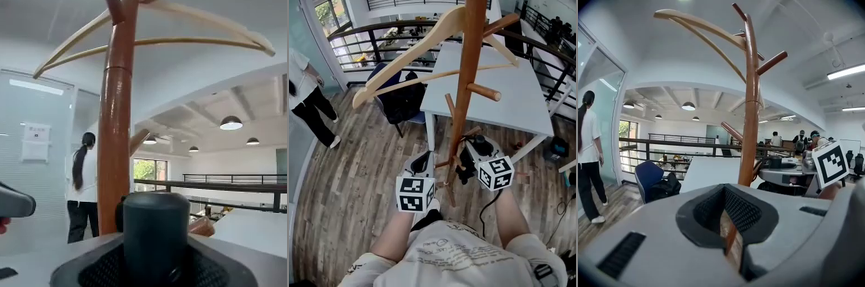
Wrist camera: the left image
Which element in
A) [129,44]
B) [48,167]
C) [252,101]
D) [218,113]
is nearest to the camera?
[129,44]

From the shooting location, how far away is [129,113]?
0.474 ft

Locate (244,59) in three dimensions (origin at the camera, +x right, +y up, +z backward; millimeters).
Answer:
(1100, 985, -1257)

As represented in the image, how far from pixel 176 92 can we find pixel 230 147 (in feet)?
17.18

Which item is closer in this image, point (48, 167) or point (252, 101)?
point (48, 167)

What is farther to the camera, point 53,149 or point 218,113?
point 218,113

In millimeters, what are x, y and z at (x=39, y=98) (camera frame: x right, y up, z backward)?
(-1412, 643, -1687)

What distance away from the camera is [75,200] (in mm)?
1658

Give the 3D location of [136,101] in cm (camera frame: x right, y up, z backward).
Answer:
(-13.8, 81.4, -269.8)

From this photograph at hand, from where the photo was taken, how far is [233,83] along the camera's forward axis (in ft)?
4.71

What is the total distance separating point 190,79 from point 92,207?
2225 mm

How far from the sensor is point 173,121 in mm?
6185

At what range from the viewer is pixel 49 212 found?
5.119ft

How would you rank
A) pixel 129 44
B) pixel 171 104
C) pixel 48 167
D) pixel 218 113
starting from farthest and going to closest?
pixel 218 113
pixel 171 104
pixel 48 167
pixel 129 44

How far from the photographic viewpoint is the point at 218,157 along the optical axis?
6.32m

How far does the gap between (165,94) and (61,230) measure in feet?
8.37

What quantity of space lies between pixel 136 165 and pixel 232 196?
175.81 inches

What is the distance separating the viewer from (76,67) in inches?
82.24

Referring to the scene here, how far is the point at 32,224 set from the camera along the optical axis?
139.3 centimetres

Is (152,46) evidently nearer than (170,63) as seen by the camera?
No

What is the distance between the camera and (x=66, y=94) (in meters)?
1.92

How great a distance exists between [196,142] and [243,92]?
3809 mm

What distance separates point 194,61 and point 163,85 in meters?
0.62
